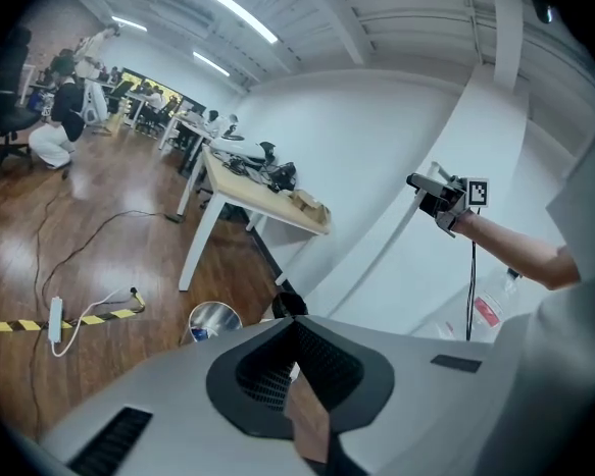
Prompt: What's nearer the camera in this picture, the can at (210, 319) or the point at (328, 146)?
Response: The can at (210, 319).

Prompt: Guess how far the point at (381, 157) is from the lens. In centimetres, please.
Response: 114.4 centimetres.

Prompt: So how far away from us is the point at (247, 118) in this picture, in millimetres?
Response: 3086 millimetres.

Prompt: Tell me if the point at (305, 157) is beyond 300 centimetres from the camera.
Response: No.

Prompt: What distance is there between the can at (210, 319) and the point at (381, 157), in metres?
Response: 1.690 metres.

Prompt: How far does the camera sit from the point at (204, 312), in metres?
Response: 0.645 metres.

